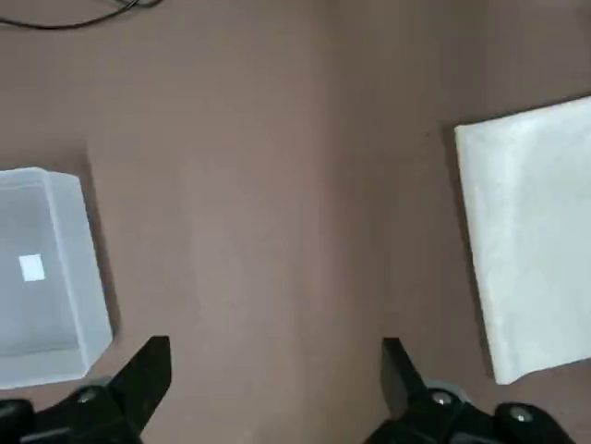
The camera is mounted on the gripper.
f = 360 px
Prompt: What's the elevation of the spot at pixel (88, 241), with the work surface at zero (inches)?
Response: about 0.6 inches

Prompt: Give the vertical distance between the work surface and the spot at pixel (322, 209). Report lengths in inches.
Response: about 0.0 inches

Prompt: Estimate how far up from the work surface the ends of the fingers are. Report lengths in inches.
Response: about 18.4 inches

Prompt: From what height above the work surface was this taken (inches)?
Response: about 24.3 inches

